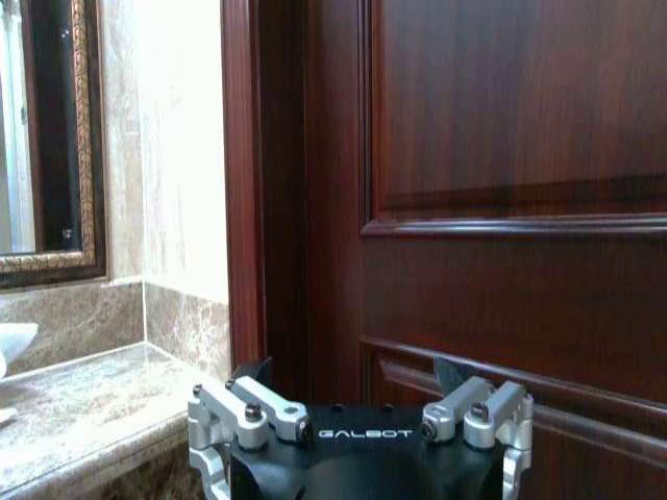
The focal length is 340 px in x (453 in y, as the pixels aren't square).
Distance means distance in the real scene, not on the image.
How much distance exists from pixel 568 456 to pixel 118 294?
0.88 meters

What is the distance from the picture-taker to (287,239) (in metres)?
0.57

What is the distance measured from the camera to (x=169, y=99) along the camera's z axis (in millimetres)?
829

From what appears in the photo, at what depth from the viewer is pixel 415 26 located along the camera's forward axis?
1.529 ft

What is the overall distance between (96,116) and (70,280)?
0.27 m

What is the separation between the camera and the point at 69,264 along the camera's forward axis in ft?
2.34

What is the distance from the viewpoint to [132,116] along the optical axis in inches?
31.76

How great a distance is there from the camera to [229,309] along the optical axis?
0.55m

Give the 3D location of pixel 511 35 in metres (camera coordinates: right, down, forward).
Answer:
(0.205, -0.195, 0.394)

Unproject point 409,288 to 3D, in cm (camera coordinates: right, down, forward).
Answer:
(10.7, 3.3, 49.4)

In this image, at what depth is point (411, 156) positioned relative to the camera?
18.95 inches

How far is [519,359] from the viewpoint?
1.355 feet

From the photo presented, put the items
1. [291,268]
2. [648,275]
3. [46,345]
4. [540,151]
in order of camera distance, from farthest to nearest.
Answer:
[46,345]
[291,268]
[540,151]
[648,275]

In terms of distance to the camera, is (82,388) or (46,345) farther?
(46,345)

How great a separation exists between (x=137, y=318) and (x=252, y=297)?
1.502 feet

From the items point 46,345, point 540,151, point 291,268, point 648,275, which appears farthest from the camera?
point 46,345

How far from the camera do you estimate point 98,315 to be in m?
0.76

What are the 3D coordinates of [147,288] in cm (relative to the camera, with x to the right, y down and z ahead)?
(-45.8, 5.5, 82.1)

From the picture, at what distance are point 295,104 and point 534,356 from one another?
45.1cm

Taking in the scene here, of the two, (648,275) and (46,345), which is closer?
(648,275)

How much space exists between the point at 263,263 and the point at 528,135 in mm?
381

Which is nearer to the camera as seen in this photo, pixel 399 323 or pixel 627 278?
pixel 627 278

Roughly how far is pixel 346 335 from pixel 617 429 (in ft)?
1.16
